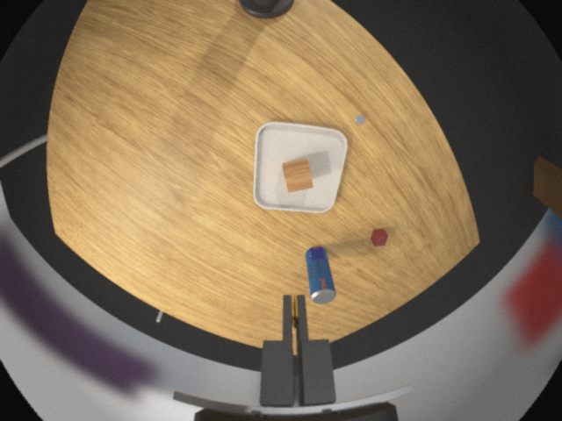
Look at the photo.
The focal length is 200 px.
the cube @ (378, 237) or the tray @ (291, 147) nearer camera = the tray
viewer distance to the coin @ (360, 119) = 0.31 m
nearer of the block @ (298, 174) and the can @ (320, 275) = the block
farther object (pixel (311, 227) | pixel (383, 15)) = pixel (383, 15)
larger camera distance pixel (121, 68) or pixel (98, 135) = pixel (98, 135)
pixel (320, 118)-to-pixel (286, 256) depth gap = 0.17 m
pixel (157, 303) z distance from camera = 0.66 m
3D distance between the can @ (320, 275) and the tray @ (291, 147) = 0.26 m
